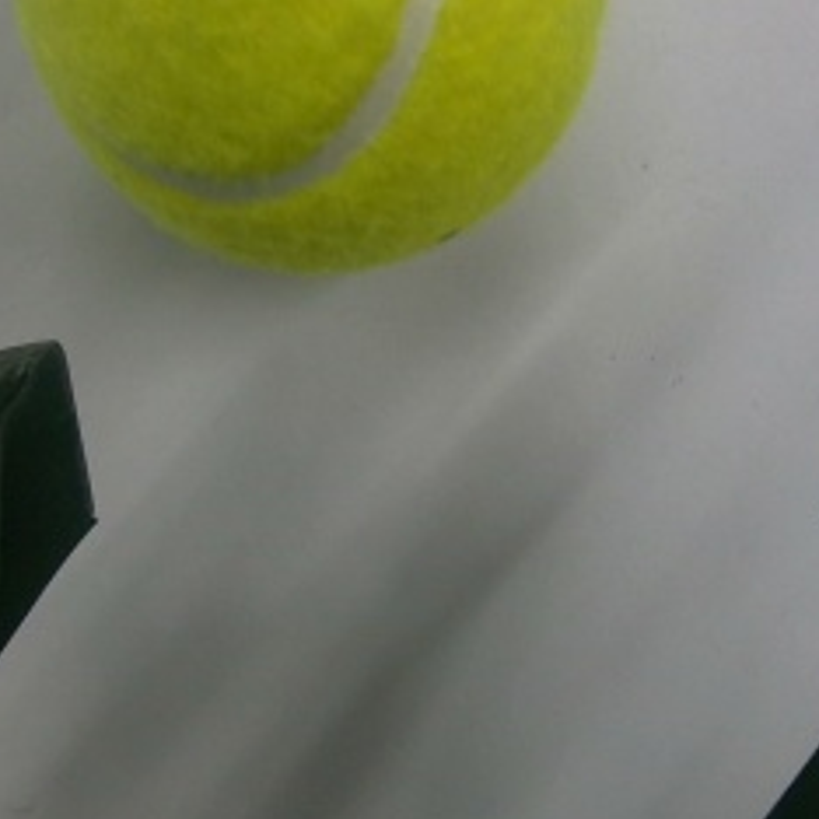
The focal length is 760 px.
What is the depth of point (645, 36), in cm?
13.4
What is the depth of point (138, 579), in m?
0.124
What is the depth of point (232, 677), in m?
0.128
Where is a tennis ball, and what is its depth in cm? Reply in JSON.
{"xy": [316, 127], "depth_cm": 7.3}
